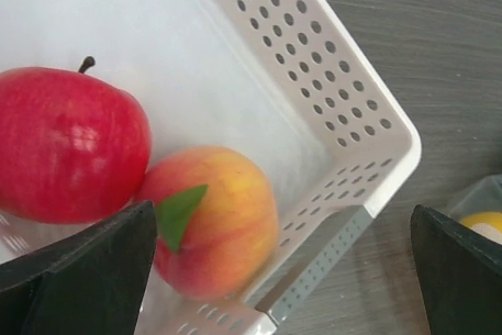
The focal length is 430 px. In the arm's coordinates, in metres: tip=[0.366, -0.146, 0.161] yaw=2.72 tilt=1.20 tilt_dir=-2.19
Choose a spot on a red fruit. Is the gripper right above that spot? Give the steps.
Red fruit: pixel (58, 140)
Spot straight below the gripper: (222, 230)
Gap right in the picture ≈ -0.074 m
Gap up in the picture ≈ 0.035 m
Picture right, in the arm's axes = (cos(yaw), sin(yaw)) = (cos(2.72), sin(2.72)) = (-0.912, 0.409)
Picture up, in the arm's axes = (-sin(yaw), cos(yaw)) = (-0.409, -0.912)
Move = gap right × picture right + gap up × picture up = -0.074 × (-0.912, 0.409) + 0.035 × (-0.409, -0.912) = (0.053, -0.062) m
Goal = tip + move = (0.366, -0.146) + (0.053, -0.062) = (0.419, -0.208) m
Distance to move = √(0.053² + (-0.062)²) = 0.082 m
Lined up (within 0.02 m)? 0.082 ≥ 0.02, so no
